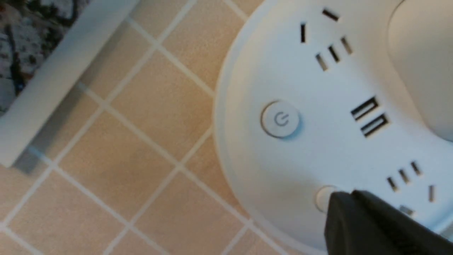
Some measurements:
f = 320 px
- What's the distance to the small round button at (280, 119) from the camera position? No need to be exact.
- 5 in
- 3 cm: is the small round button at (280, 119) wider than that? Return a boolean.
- False
